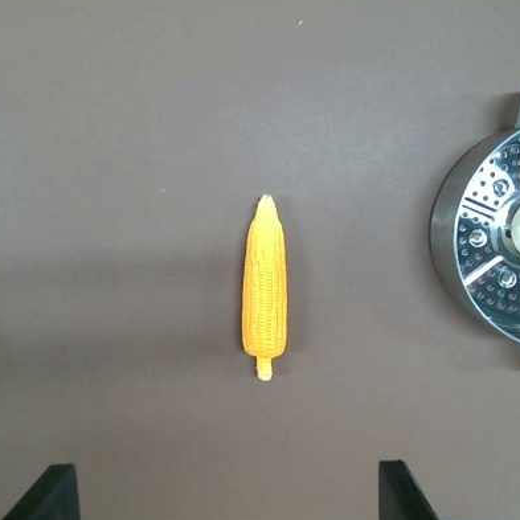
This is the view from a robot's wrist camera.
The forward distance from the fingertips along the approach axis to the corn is 38.4 centimetres.
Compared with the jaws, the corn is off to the right.
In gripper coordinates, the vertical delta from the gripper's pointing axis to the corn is 0.7 centimetres up.
